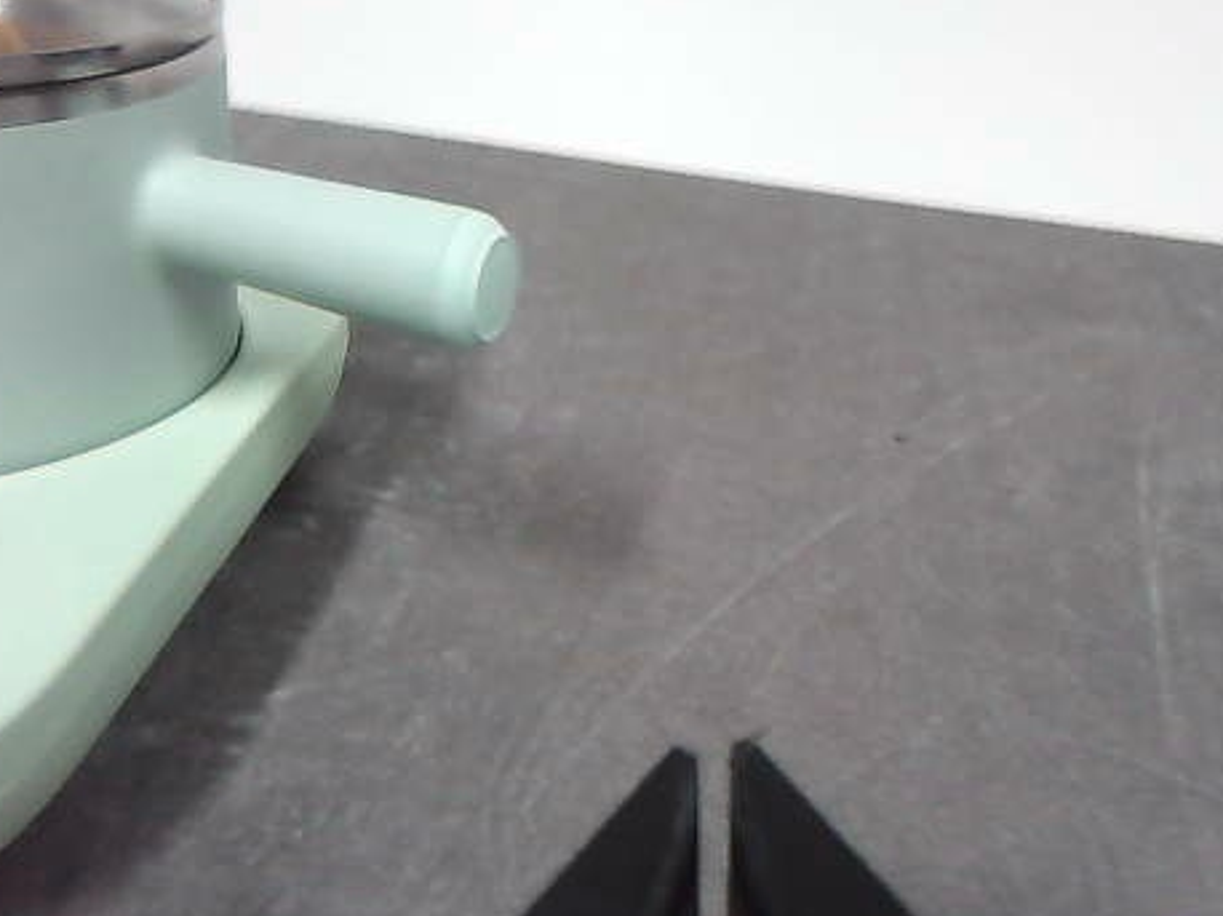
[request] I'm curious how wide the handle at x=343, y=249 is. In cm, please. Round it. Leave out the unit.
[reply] 3
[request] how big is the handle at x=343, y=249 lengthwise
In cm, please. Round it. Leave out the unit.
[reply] 9
